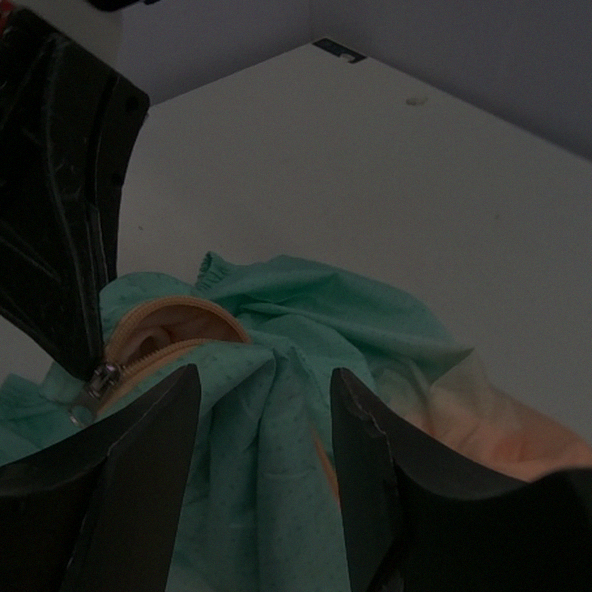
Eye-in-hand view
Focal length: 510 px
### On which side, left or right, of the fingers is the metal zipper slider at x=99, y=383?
left

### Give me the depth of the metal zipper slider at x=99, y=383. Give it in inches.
around 7.3 inches

